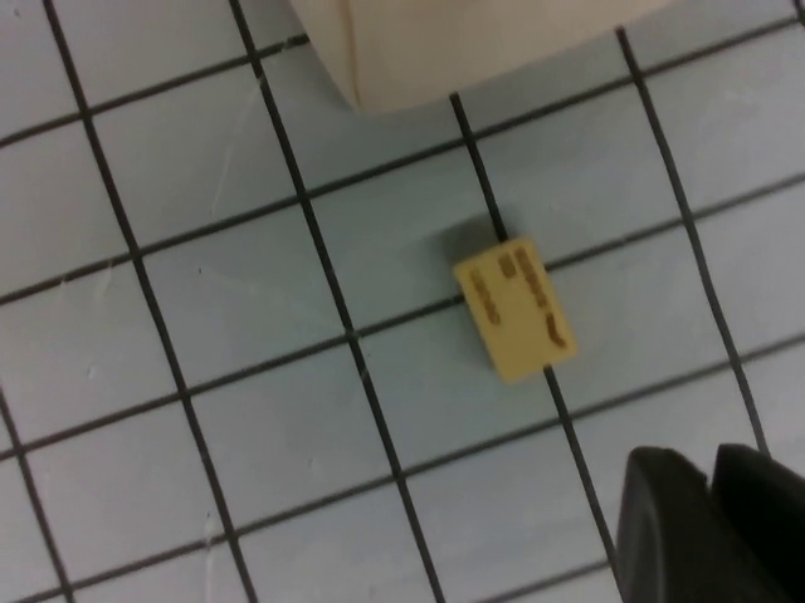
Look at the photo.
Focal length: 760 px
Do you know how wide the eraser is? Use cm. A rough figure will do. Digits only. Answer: 2
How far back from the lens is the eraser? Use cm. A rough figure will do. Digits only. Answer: 21
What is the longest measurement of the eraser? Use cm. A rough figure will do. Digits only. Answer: 4
